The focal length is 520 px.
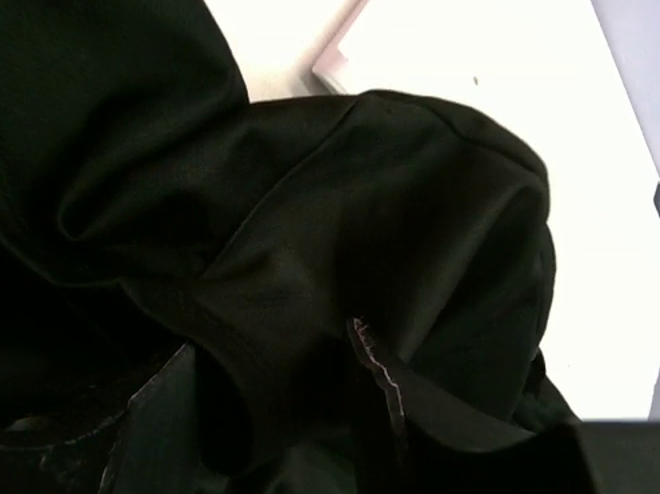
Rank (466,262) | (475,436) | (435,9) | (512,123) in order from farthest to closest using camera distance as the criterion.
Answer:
1. (512,123)
2. (435,9)
3. (466,262)
4. (475,436)

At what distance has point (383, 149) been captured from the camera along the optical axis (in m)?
0.169

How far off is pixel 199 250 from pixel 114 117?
0.040 m

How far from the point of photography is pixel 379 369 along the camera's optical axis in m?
0.103

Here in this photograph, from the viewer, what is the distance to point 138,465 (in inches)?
2.92

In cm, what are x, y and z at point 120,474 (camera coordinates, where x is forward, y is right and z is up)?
(6.6, -2.8, -3.0)

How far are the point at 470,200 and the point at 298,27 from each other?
14.5 cm

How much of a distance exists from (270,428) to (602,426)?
0.359 feet

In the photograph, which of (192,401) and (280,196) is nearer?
(192,401)

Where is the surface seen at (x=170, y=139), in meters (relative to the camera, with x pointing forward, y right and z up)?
(0.137, -0.042, 0.028)

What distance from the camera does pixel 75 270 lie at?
4.94 inches

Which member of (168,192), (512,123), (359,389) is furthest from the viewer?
(512,123)

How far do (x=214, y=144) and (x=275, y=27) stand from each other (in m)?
0.134

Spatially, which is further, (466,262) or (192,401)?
(466,262)

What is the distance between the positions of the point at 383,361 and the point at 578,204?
40.2 centimetres

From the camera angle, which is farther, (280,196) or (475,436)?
(280,196)

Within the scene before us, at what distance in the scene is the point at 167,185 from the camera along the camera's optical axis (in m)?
0.133

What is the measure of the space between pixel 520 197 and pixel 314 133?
0.070 metres

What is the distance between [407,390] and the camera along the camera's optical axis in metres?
0.092

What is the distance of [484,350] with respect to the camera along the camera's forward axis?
0.608ft

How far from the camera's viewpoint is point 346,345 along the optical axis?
0.137 metres

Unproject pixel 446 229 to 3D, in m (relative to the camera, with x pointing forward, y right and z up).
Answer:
(0.162, 0.035, 0.005)

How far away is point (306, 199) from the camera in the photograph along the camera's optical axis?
0.156 metres
